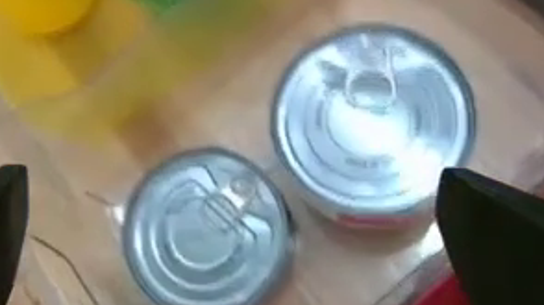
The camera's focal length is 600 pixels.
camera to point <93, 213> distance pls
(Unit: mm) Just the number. 357
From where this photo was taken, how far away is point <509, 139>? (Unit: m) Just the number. 0.33
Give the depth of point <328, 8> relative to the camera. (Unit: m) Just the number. 0.37
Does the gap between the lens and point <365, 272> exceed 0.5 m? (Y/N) N
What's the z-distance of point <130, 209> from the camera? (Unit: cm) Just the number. 32
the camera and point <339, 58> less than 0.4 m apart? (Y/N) Y
